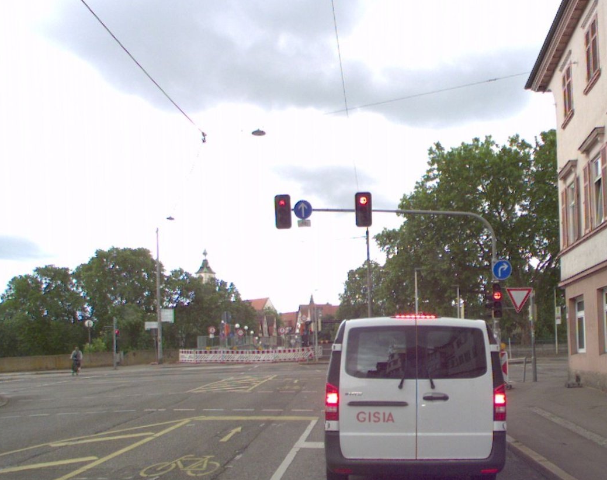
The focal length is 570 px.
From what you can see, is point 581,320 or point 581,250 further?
point 581,320

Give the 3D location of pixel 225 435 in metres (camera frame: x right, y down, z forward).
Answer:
(-1.31, 3.34, 9.60)

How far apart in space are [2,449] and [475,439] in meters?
7.57

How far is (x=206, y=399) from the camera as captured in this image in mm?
15531

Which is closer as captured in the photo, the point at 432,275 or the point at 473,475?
the point at 473,475

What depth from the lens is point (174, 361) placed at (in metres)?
49.3

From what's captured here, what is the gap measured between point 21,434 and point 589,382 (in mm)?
14571

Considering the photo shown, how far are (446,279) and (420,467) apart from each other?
121 feet

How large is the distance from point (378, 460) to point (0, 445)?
723cm

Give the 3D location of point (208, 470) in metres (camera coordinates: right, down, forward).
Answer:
(-1.19, 2.89, 7.00)

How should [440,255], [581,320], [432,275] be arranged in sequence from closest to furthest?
[581,320]
[432,275]
[440,255]

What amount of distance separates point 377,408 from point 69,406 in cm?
1286

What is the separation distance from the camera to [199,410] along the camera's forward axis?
1304 cm

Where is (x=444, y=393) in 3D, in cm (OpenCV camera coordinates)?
(139, 146, 524)

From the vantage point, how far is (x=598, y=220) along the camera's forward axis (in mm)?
15451

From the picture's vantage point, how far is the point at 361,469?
513 cm

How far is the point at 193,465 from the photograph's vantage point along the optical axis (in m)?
7.29

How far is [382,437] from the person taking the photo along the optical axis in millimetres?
5257

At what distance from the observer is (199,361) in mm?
46541

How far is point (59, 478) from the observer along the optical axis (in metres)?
6.79

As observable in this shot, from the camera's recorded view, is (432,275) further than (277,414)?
Yes

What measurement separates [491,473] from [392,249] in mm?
42612

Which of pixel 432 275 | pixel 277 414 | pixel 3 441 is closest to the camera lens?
pixel 3 441
